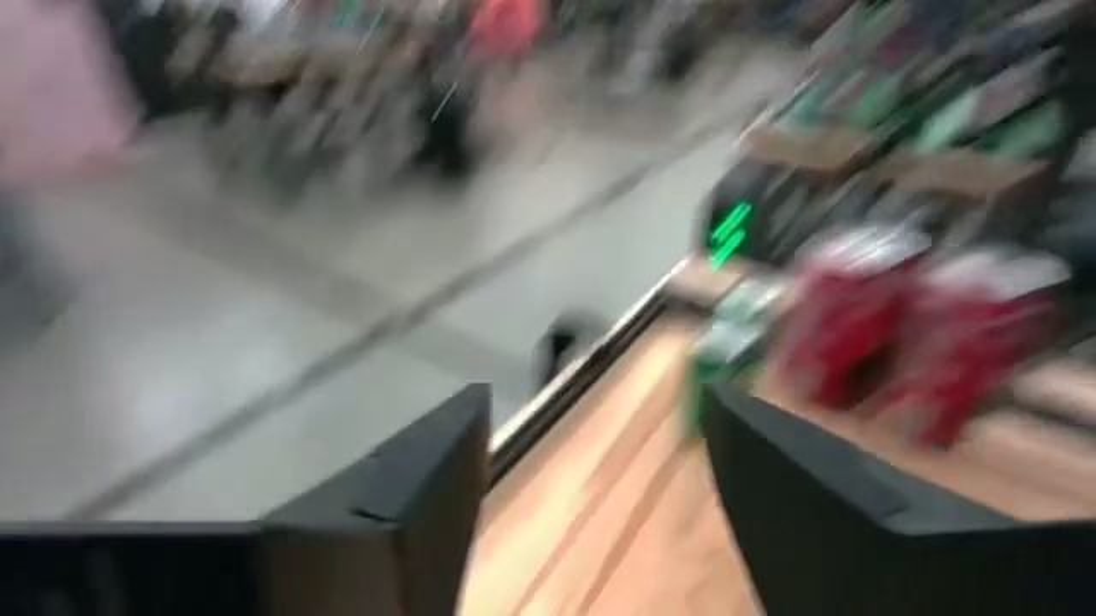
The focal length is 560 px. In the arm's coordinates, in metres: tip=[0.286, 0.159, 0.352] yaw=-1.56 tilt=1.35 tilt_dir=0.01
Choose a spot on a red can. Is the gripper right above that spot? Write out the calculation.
Red can: at (858, 266)
Spot straight below the gripper: below the picture
Error right in the picture ~ 0.178 m
Error up in the picture ~ 0.219 m
Picture right, in the arm's axes = (cos(yaw), sin(yaw)) = (cos(-1.56), sin(-1.56)) = (0.011, -1.000)
Picture up, in the arm's axes = (-sin(yaw), cos(yaw)) = (1.000, 0.011)
Move = error right * picture right + error up * picture up = 0.178 * (0.011, -1.000) + 0.219 * (1.000, 0.011) = (0.221, -0.176) m
Goal = tip + move = (0.286, 0.159) + (0.221, -0.176) = (0.507, -0.017) m
Distance to move = sqrt(0.221**2 + (-0.176)**2) = 0.283 m
Lined up (within 0.02 m)? 0.283 >= 0.02, so no
